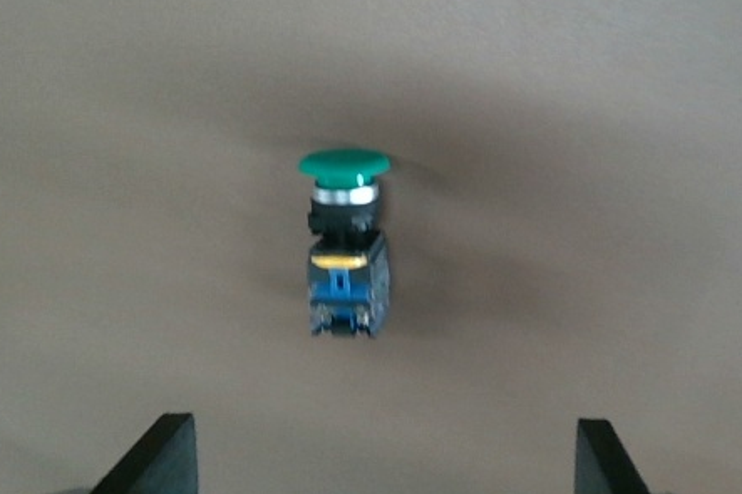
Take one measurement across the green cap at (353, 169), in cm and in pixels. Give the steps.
True size ≈ 3.7 cm
Edges: (300, 169), (387, 169)
Size in pixels = 387 − 300 = 87 px
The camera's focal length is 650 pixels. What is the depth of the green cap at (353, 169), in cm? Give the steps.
Depth = focal length × true size ÷ size in pixels = 650 × 3.7 ÷ 87 = 27.6 cm
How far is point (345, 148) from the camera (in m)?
0.296
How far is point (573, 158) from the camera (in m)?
0.289
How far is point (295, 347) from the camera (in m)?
0.323
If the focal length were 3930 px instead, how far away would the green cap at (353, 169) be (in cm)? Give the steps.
Depth = focal length × true size ÷ size in pixels = 3930 × 3.7 ÷ 87 = 167.1 cm
